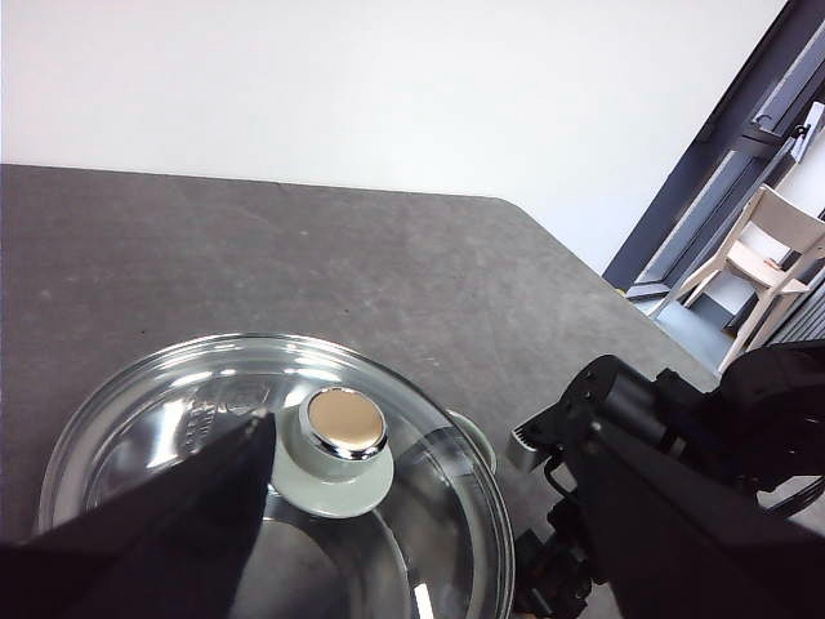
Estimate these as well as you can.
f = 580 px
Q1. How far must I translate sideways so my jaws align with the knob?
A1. 3.6 cm left

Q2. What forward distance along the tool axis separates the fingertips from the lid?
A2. ~16.1 cm

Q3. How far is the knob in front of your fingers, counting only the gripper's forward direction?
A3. ~12.8 cm

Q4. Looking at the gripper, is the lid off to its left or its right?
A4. left

